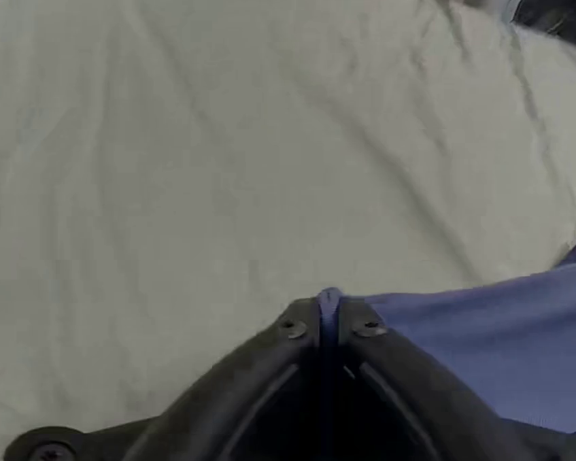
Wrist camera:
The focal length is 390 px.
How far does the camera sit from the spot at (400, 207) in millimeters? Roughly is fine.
346 mm
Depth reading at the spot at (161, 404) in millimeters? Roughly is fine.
231 mm
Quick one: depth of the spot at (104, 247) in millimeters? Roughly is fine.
281 mm
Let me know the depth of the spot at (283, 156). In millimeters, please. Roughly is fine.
360 mm
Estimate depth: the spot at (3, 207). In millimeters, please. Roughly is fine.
280 mm
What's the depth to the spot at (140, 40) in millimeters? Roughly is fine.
437 mm
